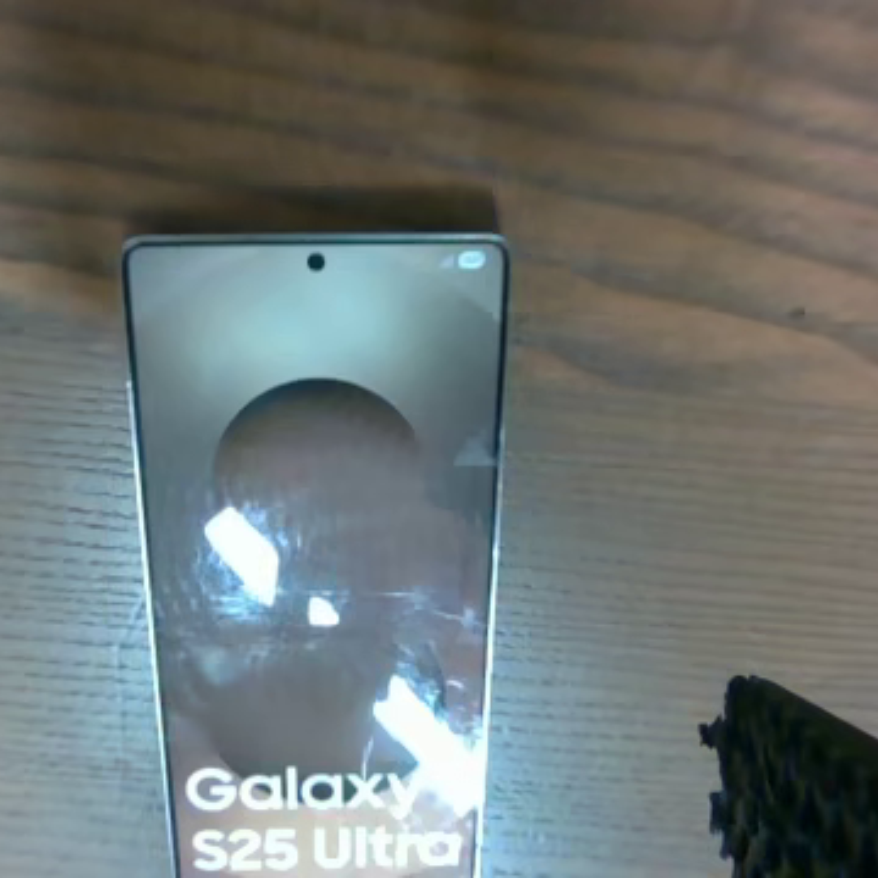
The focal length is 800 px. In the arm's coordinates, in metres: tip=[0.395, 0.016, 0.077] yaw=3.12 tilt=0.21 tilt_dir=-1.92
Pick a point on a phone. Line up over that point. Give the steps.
Phone: at (318, 340)
Where the gripper would land: (313, 503)
Gap right in the picture ≈ 0.000 m
Gap up in the picture ≈ 0.035 m
Picture right, in the arm's axes = (cos(yaw), sin(yaw)) = (cos(3.12), sin(3.12)) = (-1.000, 0.022)
Picture up, in the arm's axes = (-sin(yaw), cos(yaw)) = (-0.022, -1.000)
Move = gap right × picture right + gap up × picture up = 0.000 × (-1.000, 0.022) + 0.035 × (-0.022, -1.000) = (-0.001, -0.035) m
New position = tip + move = (0.395, 0.016) + (-0.001, -0.035) = (0.394, -0.019) m
Distance to move = √((-0.001)² + (-0.035)²) = 0.035 m
Lined up to begin with (within 0.02 m)? 0.035 ≥ 0.02, so no
